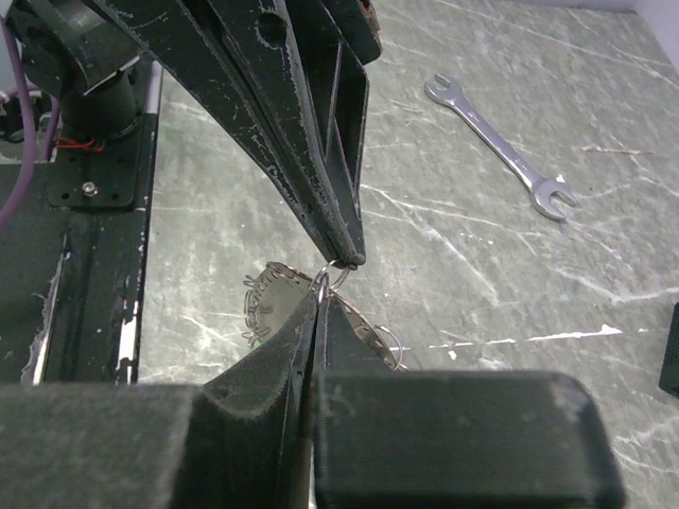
quick q: the point at [657, 87] under 30 centimetres from the cam?
A) Yes B) No
B)
depth from camera for the point at [400, 64]
A) 40.2 centimetres B) 56.4 centimetres
B)
Please tell me the depth of the point at [227, 292] as seen from the camera.
A) 21.7 centimetres B) 38.9 centimetres
B)
Distance of the point at [421, 150] from the lens?
A) 50.3 centimetres B) 84.4 centimetres
A)
how far is it the point at [227, 292] to the point at [550, 212]
A) 23.0 centimetres B) 49.7 centimetres C) 33.9 centimetres
C)
